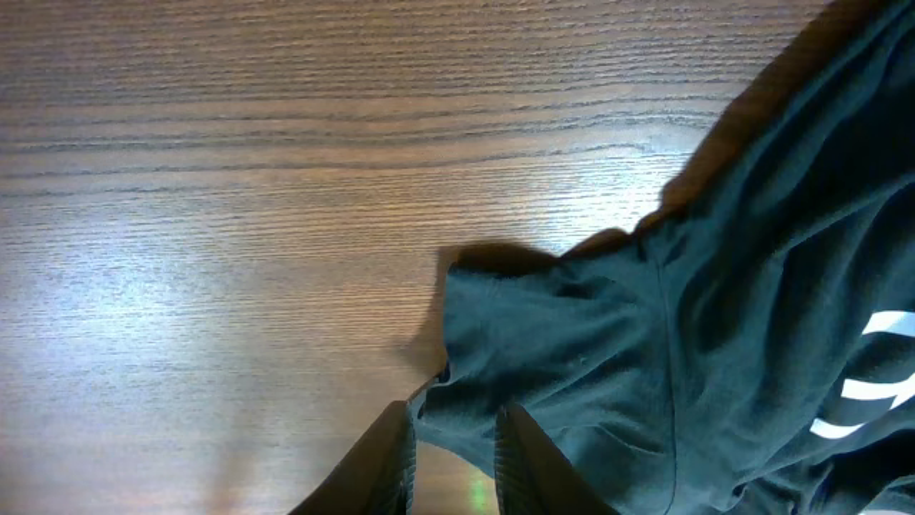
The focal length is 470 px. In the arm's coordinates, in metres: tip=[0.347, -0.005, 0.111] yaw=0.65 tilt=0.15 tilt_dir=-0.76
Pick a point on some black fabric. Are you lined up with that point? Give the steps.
Black fabric: at (675, 349)
Where the gripper would land: (448, 183)
Gap right in the image ≈ 0.114 m
Gap up in the image ≈ -0.085 m
Image right, in the arm's axes = (cos(yaw), sin(yaw)) = (cos(0.65), sin(0.65)) = (0.796, 0.605)
Image up, in the arm's axes = (-sin(yaw), cos(yaw)) = (-0.605, 0.796)
Move = gap right · image right + gap up · image up = 0.114 · (0.796, 0.605) + (-0.085) · (-0.605, 0.796) = (0.142, 0.001) m
New position = tip + move = (0.347, -0.005) + (0.142, 0.001) = (0.489, -0.004) m
Length of the move = √(0.142² + 0.001²) = 0.142 m
Lined up (within 0.02 m)? 0.142 ≥ 0.02, so no
